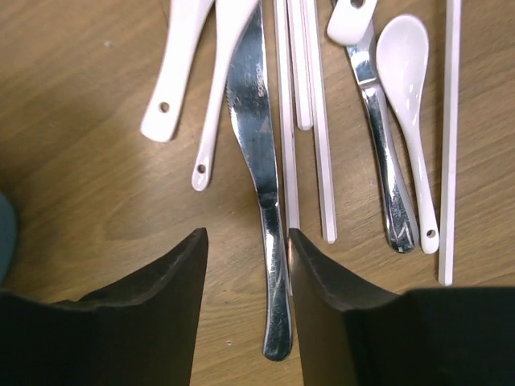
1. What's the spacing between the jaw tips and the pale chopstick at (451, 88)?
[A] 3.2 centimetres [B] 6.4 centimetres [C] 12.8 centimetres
C
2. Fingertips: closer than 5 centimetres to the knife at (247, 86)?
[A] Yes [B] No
B
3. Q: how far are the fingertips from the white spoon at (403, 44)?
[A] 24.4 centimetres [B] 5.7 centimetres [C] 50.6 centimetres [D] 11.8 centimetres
D
